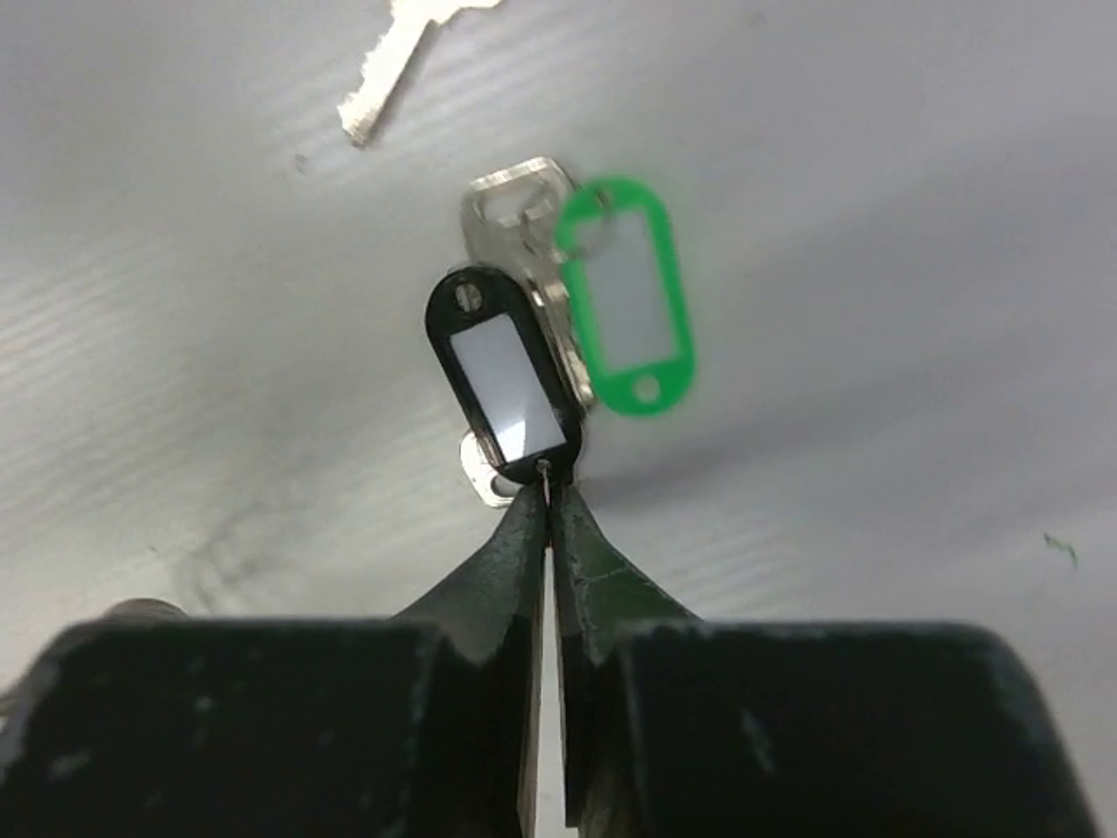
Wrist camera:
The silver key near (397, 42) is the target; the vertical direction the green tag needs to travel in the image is up.
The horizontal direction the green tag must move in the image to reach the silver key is left.
